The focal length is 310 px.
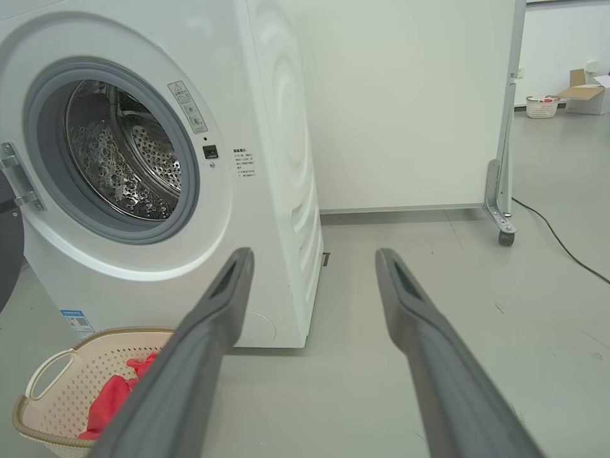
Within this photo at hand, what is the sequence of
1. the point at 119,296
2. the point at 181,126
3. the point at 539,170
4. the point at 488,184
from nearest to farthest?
the point at 181,126
the point at 119,296
the point at 488,184
the point at 539,170

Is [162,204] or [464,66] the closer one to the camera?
[162,204]

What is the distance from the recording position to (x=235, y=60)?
15.95 inches

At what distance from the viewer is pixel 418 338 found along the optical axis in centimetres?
7.5

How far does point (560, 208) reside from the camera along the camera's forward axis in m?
1.106

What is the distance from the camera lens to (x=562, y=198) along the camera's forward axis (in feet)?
3.817

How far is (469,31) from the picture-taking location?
0.828m

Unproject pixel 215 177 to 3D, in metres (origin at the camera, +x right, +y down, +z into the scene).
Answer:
(-0.146, -0.083, 0.506)

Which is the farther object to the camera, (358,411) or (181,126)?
(358,411)

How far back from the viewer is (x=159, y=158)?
64.5 cm

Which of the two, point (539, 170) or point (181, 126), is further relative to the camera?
point (539, 170)

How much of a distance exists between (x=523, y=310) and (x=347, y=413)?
1.587 feet

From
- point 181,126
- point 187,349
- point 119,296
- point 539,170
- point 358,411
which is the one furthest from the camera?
point 539,170

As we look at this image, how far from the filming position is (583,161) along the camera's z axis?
1483 mm

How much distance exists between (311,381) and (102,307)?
0.478 meters

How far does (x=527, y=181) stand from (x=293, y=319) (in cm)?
128.8

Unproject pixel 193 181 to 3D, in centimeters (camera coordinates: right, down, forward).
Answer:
(-18.5, -7.8, 51.3)

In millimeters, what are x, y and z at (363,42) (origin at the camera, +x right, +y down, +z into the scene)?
(166, -532, 885)

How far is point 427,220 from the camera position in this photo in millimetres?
1150

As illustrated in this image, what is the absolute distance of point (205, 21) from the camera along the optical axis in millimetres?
387

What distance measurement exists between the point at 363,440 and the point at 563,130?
237.4cm

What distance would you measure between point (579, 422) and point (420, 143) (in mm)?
783

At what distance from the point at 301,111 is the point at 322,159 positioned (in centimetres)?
35.4
